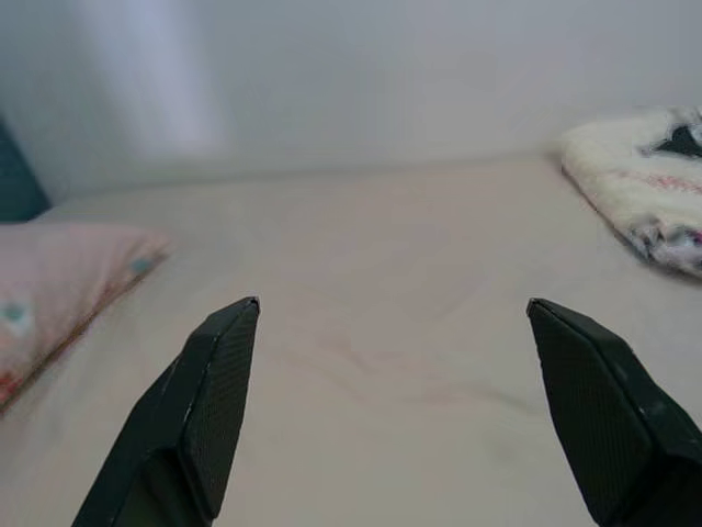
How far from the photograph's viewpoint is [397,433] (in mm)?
503

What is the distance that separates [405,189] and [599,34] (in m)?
0.50

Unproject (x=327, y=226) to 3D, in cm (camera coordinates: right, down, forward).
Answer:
(-4.7, -6.4, 85.8)

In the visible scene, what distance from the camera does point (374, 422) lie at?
0.52 meters

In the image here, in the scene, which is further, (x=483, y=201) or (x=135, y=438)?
(x=483, y=201)

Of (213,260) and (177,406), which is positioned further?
(213,260)

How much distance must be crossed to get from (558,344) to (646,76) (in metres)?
1.11

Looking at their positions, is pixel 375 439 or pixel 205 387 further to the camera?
pixel 375 439

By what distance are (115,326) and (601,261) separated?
0.78 metres

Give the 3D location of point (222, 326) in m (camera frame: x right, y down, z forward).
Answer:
(-0.026, 0.013, 0.089)

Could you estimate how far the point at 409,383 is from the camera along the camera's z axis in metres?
0.56

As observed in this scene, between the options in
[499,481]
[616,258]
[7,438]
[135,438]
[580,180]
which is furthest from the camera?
[580,180]

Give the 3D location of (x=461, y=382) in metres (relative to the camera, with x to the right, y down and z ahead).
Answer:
(0.134, 0.151, 0.548)

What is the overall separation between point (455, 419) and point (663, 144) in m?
0.72

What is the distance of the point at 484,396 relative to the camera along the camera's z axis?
529mm

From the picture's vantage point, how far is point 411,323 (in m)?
0.64

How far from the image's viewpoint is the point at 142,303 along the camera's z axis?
0.75 meters

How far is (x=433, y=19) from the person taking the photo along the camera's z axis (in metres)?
0.89

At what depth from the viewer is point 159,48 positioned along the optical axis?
0.94 meters

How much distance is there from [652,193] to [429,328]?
457 millimetres

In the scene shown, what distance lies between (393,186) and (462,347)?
18.32 inches

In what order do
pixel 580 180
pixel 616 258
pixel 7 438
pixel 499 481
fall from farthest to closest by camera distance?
pixel 580 180, pixel 616 258, pixel 7 438, pixel 499 481

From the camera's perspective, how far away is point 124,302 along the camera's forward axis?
2.473 feet
